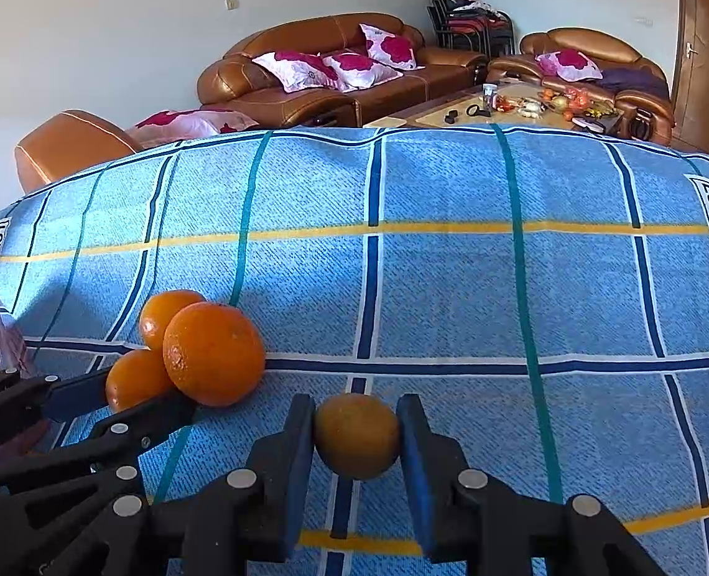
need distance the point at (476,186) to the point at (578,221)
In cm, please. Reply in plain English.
Somewhere around 6.1 centimeters.
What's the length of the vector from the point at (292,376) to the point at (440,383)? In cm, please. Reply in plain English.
I get 6.6 centimeters.
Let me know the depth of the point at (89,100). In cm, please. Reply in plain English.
The depth is 157.7 centimeters.
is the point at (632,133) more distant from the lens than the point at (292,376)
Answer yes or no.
Yes.
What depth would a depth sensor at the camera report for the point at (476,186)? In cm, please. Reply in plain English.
About 20.1 centimeters from the camera.
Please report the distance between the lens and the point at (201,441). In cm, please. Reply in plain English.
It's 14.8 centimeters away.
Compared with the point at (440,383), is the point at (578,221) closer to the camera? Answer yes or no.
No.
